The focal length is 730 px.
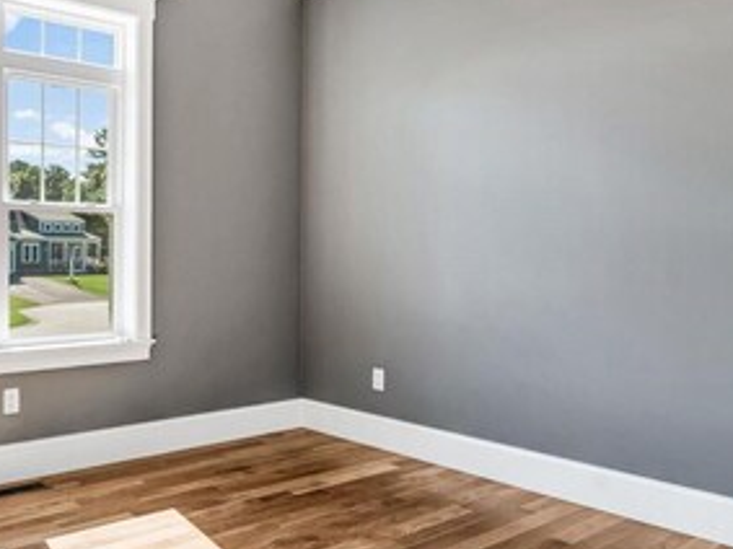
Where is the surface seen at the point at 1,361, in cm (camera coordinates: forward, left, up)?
(315, 173, -42)

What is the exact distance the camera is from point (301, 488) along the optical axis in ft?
11.5

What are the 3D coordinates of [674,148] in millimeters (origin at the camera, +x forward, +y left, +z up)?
(3398, -1209, 522)

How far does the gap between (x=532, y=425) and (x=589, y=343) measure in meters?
0.49

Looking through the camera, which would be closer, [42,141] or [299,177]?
[42,141]

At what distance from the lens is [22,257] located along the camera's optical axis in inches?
133

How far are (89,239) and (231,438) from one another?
147cm

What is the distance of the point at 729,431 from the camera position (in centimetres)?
329

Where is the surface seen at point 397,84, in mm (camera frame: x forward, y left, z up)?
(4272, -134, 1083)

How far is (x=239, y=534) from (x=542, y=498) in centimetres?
148

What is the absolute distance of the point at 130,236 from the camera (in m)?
3.80

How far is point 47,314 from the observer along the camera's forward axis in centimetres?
352

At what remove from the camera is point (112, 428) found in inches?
144

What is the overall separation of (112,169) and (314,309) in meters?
1.58

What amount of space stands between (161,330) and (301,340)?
1.06 m

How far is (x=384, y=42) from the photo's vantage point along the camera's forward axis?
14.2 ft

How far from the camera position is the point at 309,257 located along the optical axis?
15.4ft

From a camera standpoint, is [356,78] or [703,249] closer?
[703,249]

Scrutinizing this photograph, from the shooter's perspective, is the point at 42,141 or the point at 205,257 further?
the point at 205,257

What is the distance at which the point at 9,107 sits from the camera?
3265 mm

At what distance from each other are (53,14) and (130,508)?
8.13 feet
